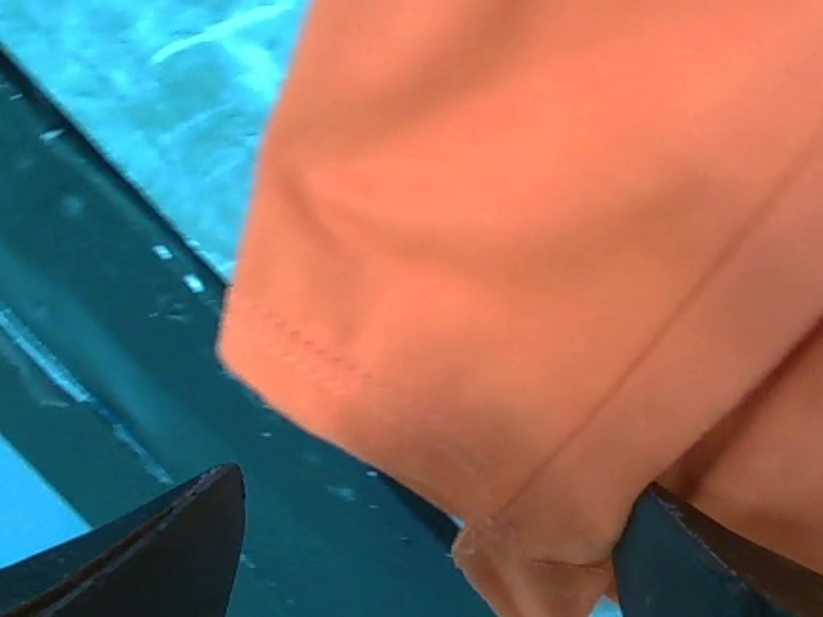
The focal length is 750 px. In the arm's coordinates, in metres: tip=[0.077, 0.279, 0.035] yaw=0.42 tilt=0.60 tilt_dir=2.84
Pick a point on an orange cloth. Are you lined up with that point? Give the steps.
Orange cloth: at (616, 216)
Where the gripper would land if it went straight down: (432, 471)
Offset right in the image ~ 0.031 m
Offset up in the image ~ 0.055 m
Image right, in the arm's axes = (cos(yaw), sin(yaw)) = (cos(0.42), sin(0.42)) = (0.913, 0.408)
Image up, in the arm's axes = (-sin(yaw), cos(yaw)) = (-0.408, 0.913)
Move = offset right * image right + offset up * image up = 0.031 * (0.913, 0.408) + 0.055 * (-0.408, 0.913) = (0.006, 0.063) m
New position = tip + move = (0.077, 0.279) + (0.006, 0.063) = (0.083, 0.342) m
Length of the move = sqrt(0.006**2 + 0.063**2) = 0.063 m
Lined up (within 0.02 m)? 0.063 >= 0.02, so no
